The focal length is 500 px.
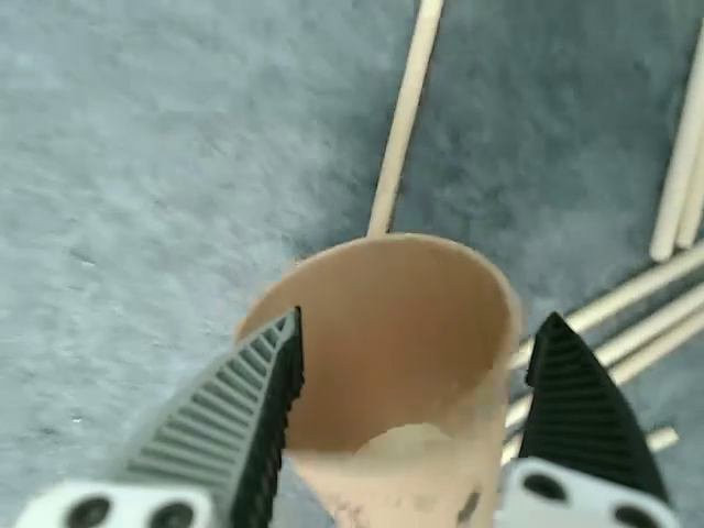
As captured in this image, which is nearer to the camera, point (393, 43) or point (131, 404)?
point (393, 43)

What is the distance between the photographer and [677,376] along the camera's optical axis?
0.672ft

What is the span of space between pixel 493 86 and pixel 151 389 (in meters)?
0.189

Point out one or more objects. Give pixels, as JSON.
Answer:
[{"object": "paper cup", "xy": [396, 331]}]

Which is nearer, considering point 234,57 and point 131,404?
point 234,57

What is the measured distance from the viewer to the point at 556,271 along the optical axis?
0.622 feet

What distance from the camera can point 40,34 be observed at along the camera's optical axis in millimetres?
163

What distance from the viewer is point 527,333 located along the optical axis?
0.207 m

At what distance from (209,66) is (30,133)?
0.226ft

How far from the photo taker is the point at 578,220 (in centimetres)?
18.0

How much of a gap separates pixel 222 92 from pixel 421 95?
0.067m

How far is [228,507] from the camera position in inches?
2.95

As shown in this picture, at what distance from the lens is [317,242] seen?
0.197 meters

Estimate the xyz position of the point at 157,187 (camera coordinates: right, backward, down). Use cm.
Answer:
(-6.8, -18.4, -2.7)

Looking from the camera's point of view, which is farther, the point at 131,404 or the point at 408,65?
the point at 131,404

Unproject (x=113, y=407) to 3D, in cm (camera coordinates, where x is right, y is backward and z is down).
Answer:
(-10.5, -23.1, 6.7)

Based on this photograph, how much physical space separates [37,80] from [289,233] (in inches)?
3.90

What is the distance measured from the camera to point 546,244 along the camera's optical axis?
183 millimetres
